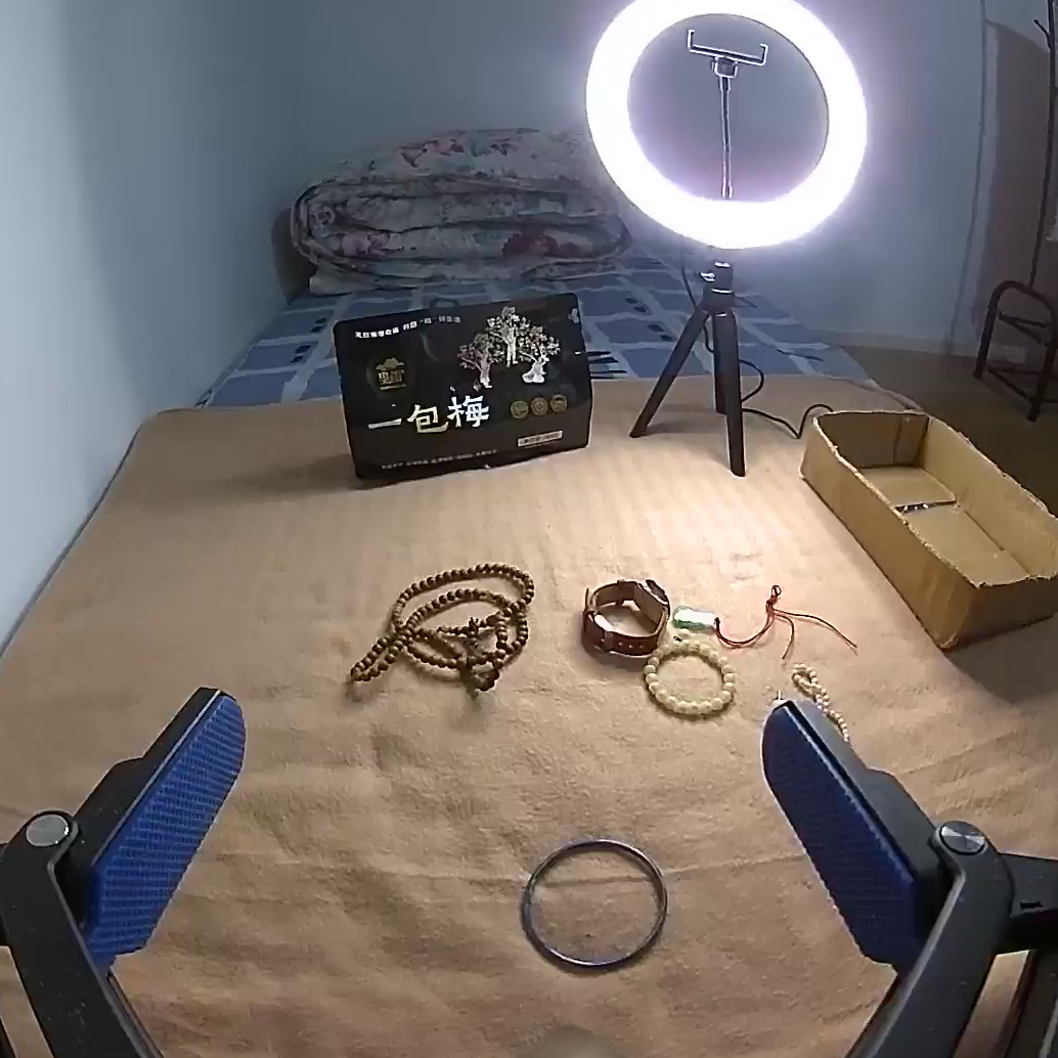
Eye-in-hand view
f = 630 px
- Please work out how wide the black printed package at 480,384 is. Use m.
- 0.147 m.
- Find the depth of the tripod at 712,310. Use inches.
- 22.2 in.
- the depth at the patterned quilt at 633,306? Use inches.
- 43.2 in.
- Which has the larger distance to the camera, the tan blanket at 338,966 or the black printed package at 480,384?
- The black printed package.
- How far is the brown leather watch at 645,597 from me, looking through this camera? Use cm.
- 42.7 cm.
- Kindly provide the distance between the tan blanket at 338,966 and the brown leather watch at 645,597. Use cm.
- 30.3 cm.
